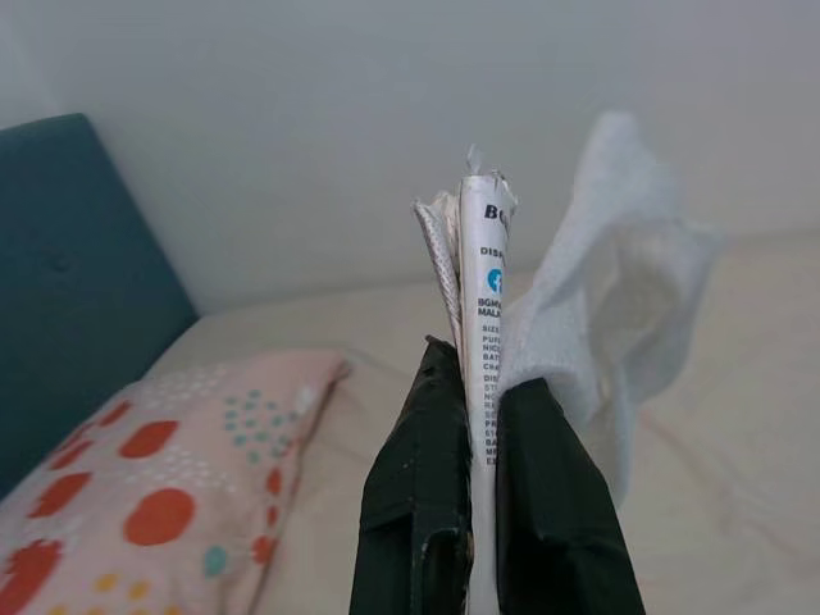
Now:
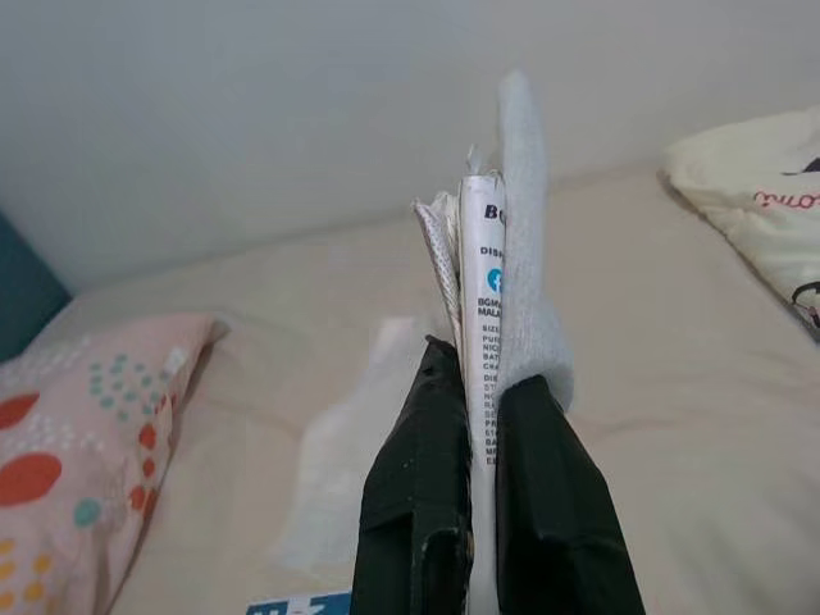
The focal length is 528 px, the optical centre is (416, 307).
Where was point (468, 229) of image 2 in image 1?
moved
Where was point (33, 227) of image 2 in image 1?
[176, 248]
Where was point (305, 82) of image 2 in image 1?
[455, 125]
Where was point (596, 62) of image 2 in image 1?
[783, 117]
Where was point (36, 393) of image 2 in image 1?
[176, 422]
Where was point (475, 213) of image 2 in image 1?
moved
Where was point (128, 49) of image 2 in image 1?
[289, 86]
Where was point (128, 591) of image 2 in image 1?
out of view
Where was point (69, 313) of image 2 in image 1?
[197, 333]
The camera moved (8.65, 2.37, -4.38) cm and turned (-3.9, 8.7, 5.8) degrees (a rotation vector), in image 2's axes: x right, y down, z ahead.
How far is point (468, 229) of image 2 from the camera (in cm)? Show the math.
In image 1: it moved, so can't triangulate
Depth ≈ 10.6 cm
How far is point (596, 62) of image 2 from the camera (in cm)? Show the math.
In image 1: (783, 117)
Lens distortion: small
With the camera's turn undone = (783, 117) rotated by (3.9, -8.7, -5.8) degrees = (662, 63)
Shift in x = 662 - 596 = 66 px
Pixels from centre = 662 - 416 = 246 px
Depth = (focal length * move right - pixels from centre * move ahead) / shift = (528 * 8.65 - 246 * (-4.38)) / 66 = (4567.2 - (-1077.48)) / 66 = 5644.68 / 66 = 85.5 cm
